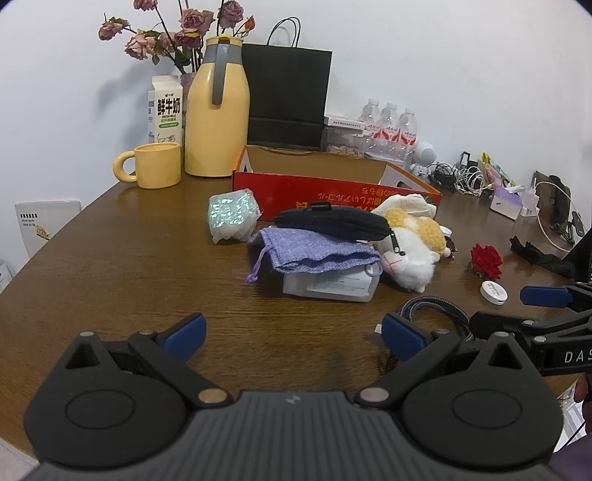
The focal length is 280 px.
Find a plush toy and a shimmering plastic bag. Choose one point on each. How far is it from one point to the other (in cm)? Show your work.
Plush toy: at (426, 228), depth ≈ 31.4 cm
Shimmering plastic bag: at (233, 212), depth ≈ 29.8 cm
Gap in the image plane ≈ 23.1 cm
Depth gap = 31.4 - 29.8 = 1.6 cm
Total distance = √(gap in the image plane² + depth gap²) = √(23.1² + 1.6²) = 23.2 cm
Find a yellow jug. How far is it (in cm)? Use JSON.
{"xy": [218, 101], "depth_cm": 46.3}
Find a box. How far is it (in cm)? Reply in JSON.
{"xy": [284, 179], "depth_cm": 35.7}
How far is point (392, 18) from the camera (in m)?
0.594
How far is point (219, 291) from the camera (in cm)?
24.8
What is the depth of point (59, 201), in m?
0.735
